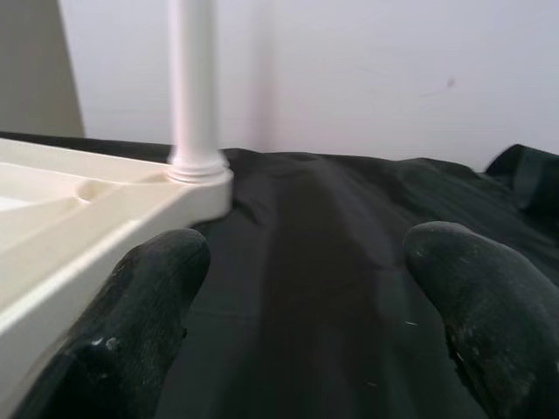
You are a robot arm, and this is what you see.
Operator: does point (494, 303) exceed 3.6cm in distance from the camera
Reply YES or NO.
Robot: YES
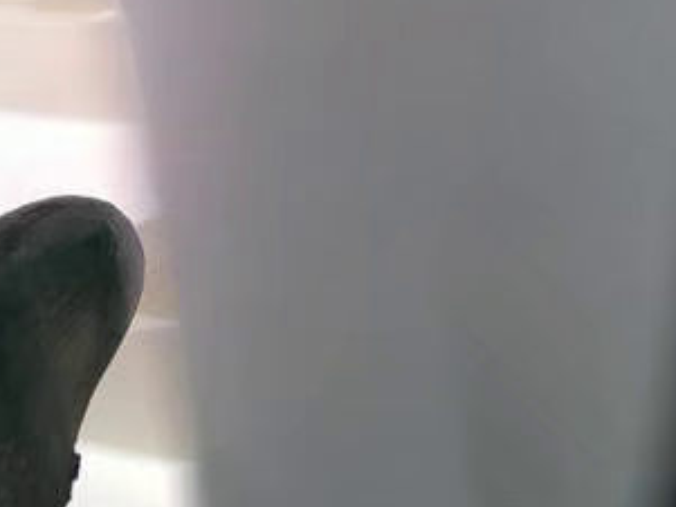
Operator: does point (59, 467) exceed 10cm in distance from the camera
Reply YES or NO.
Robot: NO
